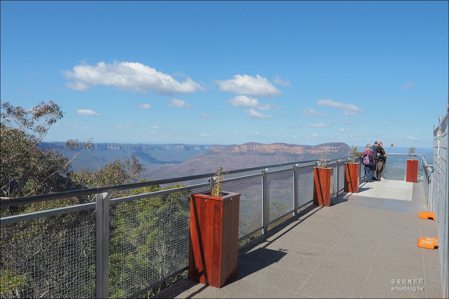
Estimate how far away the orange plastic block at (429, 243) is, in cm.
528.9
